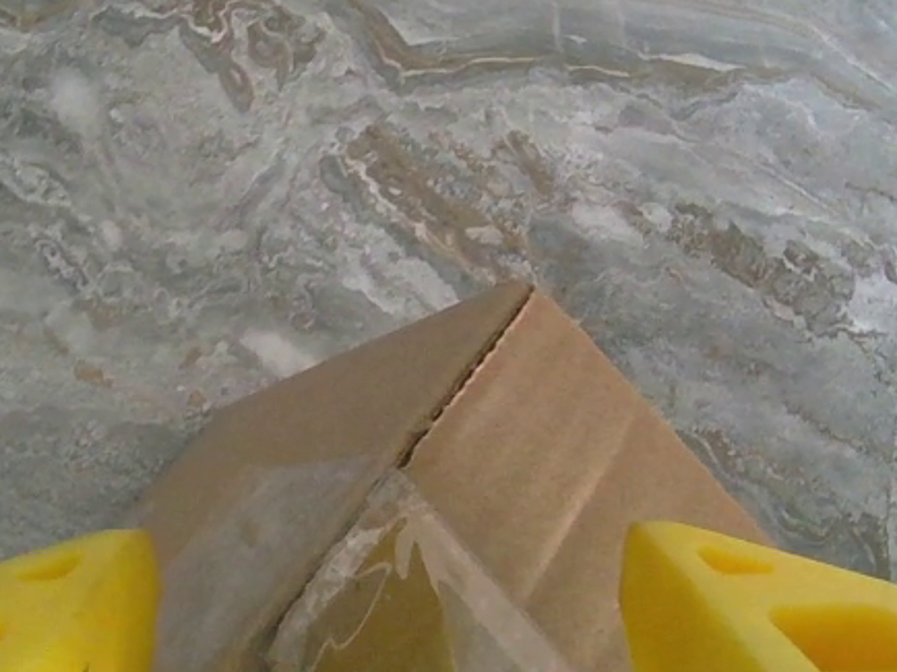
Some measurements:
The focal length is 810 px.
Along the direction of approach, how far does the box located at (x=389, y=534) lie ahead of the tips?

0.013m.

Would the tool's pointing direction hit within 0.02m of the box located at (x=389, y=534)?

Yes.

